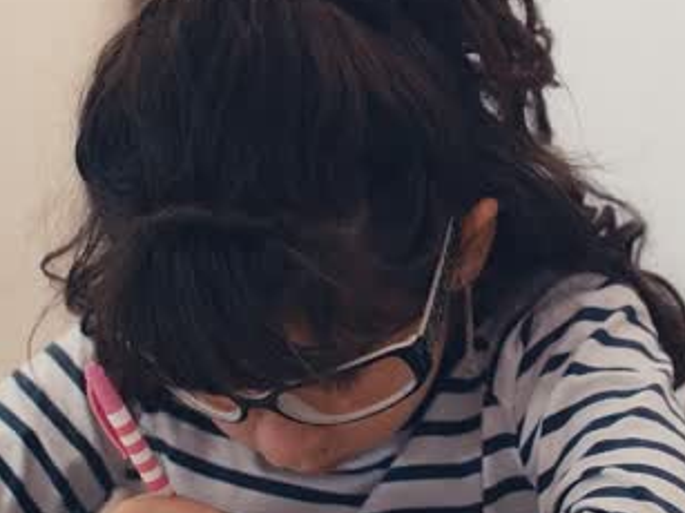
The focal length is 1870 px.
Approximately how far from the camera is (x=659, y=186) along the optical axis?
228 centimetres

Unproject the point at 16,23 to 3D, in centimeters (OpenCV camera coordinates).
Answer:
(-32, -23, 188)

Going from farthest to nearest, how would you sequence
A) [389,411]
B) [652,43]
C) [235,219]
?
[652,43] → [389,411] → [235,219]

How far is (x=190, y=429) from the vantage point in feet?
2.87

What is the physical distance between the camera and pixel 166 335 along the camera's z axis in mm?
672

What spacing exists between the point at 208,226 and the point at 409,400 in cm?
18

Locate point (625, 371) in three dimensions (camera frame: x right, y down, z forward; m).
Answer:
(0.12, 0.05, 0.77)

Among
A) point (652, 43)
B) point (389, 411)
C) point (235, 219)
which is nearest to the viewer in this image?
point (235, 219)

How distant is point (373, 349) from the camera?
707 mm

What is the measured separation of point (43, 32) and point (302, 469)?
1232 millimetres

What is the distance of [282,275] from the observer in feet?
2.18

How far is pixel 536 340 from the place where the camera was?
812 millimetres

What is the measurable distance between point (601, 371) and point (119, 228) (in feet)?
0.69

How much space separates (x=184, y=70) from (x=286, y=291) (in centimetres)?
9

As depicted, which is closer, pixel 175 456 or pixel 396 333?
pixel 396 333

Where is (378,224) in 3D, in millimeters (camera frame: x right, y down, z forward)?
(13, -12, 708)

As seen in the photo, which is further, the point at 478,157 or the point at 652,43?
the point at 652,43

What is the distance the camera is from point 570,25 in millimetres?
2301

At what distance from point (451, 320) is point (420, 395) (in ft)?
0.12

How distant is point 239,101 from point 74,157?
9 cm

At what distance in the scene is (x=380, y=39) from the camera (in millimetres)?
718

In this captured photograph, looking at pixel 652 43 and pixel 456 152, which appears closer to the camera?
pixel 456 152

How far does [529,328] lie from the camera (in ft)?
2.69
